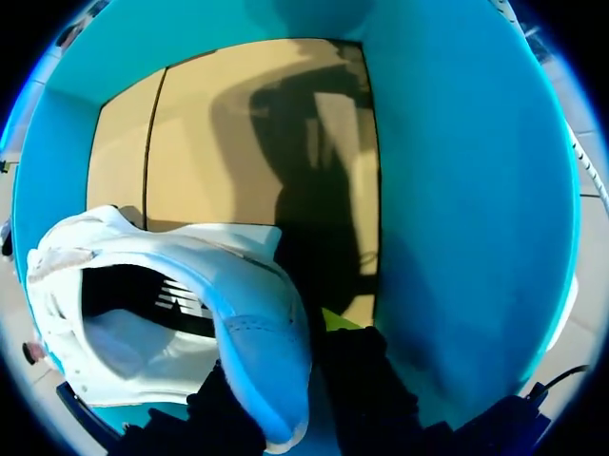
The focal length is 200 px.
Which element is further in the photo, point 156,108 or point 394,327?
point 156,108

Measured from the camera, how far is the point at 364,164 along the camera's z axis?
0.465 ft

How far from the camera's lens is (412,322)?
0.092 meters

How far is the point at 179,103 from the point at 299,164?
139 mm

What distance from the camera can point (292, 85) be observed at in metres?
0.135

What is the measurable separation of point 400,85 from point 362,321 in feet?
0.586

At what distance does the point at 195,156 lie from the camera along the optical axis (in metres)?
0.143

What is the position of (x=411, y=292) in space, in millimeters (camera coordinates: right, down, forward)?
(61, 33, 98)

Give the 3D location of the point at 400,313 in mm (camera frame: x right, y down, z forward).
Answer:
(61, 51, 110)

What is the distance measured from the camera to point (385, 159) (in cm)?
12.9

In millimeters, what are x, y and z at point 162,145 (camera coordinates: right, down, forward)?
(-132, -82, 142)

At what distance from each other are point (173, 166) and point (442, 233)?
197mm

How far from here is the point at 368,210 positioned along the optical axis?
145 millimetres

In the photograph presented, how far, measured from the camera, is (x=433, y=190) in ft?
0.253

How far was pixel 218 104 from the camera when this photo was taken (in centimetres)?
13.8

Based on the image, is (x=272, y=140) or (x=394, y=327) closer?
(x=394, y=327)

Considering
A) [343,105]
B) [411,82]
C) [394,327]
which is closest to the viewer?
[411,82]

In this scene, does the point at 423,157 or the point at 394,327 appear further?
the point at 394,327

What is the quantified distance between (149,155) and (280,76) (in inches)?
5.61

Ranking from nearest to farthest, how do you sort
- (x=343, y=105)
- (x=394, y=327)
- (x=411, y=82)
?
(x=411, y=82) → (x=394, y=327) → (x=343, y=105)

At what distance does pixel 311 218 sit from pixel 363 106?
10.3 centimetres

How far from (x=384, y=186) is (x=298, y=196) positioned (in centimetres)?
6.4

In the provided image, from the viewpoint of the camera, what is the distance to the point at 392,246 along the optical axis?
127mm
